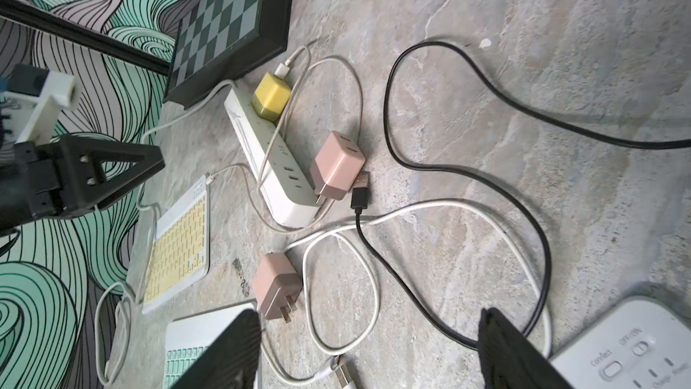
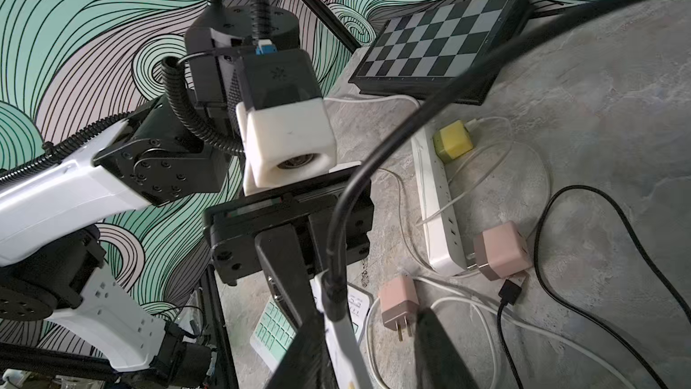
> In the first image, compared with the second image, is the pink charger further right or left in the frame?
Left
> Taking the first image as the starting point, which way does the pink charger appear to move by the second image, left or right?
Right
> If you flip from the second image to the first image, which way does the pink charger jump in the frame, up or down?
Up
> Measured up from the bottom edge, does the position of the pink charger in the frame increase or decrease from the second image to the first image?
Increase
